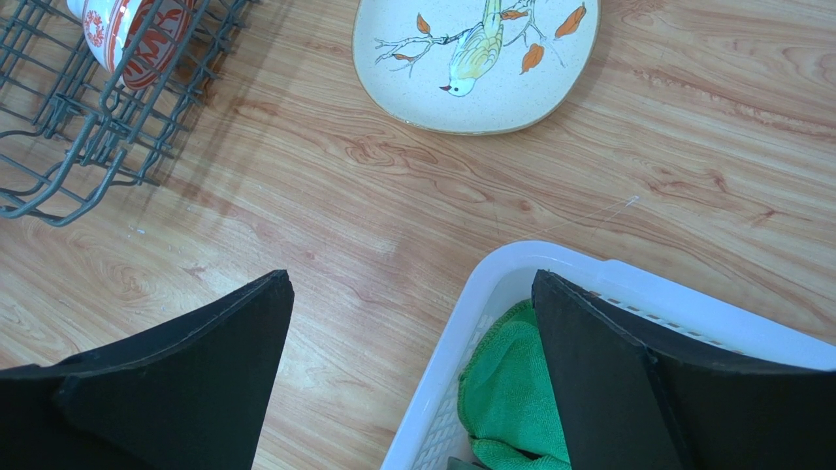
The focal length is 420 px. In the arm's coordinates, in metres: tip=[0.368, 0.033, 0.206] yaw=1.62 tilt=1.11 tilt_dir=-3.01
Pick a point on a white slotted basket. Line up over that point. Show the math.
White slotted basket: at (520, 269)
Where the gripper would land: (451, 307)
Offset right in the picture ≈ 0.046 m
Offset up in the picture ≈ 0.015 m
Picture right, in the arm's axes = (cos(yaw), sin(yaw)) = (cos(1.62), sin(1.62)) = (-0.049, 0.999)
Picture up, in the arm's axes = (-sin(yaw), cos(yaw)) = (-0.999, -0.049)
Move = offset right × picture right + offset up × picture up = 0.046 × (-0.049, 0.999) + 0.015 × (-0.999, -0.049) = (-0.017, 0.045) m
New position = tip + move = (0.368, 0.033) + (-0.017, 0.045) = (0.351, 0.078) m
Distance to move = √((-0.017)² + 0.045²) = 0.048 m
Already lined up (within 0.02 m)? 0.048 ≥ 0.02, so no
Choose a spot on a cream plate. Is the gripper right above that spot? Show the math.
Cream plate: at (477, 59)
Where the gripper would land: (451, 307)
Offset right in the picture ≈ 0.028 m
Offset up in the picture ≈ 0.204 m
Picture right, in the arm's axes = (cos(yaw), sin(yaw)) = (cos(1.62), sin(1.62)) = (-0.049, 0.999)
Picture up, in the arm's axes = (-sin(yaw), cos(yaw)) = (-0.999, -0.049)
Move = offset right × picture right + offset up × picture up = 0.028 × (-0.049, 0.999) + 0.204 × (-0.999, -0.049) = (-0.205, 0.018) m
New position = tip + move = (0.368, 0.033) + (-0.205, 0.018) = (0.163, 0.051) m
Distance to move = √((-0.205)² + 0.018²) = 0.206 m
Lined up (within 0.02 m)? 0.206 ≥ 0.02, so no
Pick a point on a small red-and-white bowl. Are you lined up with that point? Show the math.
Small red-and-white bowl: at (128, 39)
Where the gripper would land: (451, 307)
Offset right in the picture ≈ -0.232 m
Offset up in the picture ≈ 0.197 m
Picture right, in the arm's axes = (cos(yaw), sin(yaw)) = (cos(1.62), sin(1.62)) = (-0.049, 0.999)
Picture up, in the arm's axes = (-sin(yaw), cos(yaw)) = (-0.999, -0.049)
Move = offset right × picture right + offset up × picture up = -0.232 × (-0.049, 0.999) + 0.197 × (-0.999, -0.049) = (-0.185, -0.241) m
New position = tip + move = (0.368, 0.033) + (-0.185, -0.241) = (0.183, -0.208) m
Distance to move = √((-0.185)² + (-0.241)²) = 0.304 m
Lined up (within 0.02 m)? 0.304 ≥ 0.02, so no
